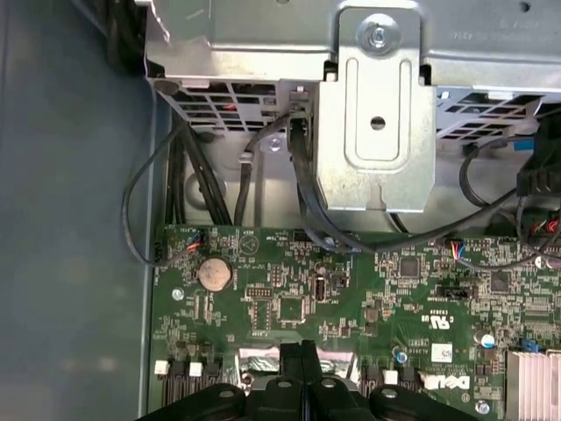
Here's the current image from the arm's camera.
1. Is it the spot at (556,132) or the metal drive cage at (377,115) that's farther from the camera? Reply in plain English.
Of the spot at (556,132) and the metal drive cage at (377,115), the one sitting further away is the spot at (556,132).
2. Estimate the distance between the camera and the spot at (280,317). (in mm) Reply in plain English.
From the viewpoint of this photo, the spot at (280,317) is 220 millimeters away.
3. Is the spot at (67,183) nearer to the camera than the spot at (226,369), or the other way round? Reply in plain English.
Of the spot at (67,183) and the spot at (226,369), the one nearer the lens is the spot at (67,183).
